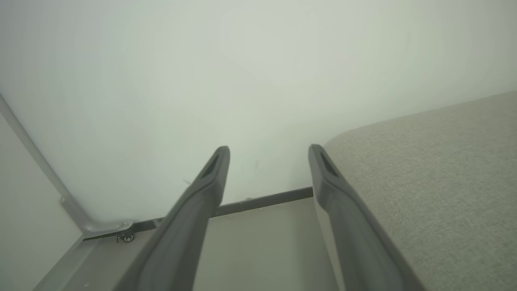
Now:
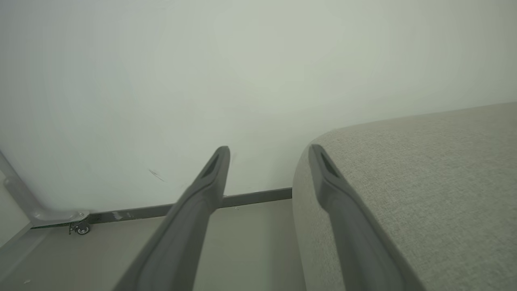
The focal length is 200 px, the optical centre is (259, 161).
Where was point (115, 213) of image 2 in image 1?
[155, 221]
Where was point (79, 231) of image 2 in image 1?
[125, 239]
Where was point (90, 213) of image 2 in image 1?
[134, 222]
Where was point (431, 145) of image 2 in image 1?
[424, 139]
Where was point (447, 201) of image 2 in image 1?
[433, 181]
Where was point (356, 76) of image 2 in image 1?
[361, 81]
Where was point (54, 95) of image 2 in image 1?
[102, 124]
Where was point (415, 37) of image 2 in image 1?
[411, 42]
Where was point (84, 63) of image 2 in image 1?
[126, 95]
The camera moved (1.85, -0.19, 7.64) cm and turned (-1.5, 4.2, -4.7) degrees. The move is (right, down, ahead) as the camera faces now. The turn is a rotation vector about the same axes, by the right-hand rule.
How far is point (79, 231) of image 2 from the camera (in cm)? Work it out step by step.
In image 1: (125, 239)
Lens distortion: too large to triangulate
Depth by eye ≈ 70.5 cm
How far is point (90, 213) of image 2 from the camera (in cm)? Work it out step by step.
In image 1: (134, 222)
Lens distortion: too large to triangulate
Depth by eye ≈ 73.9 cm
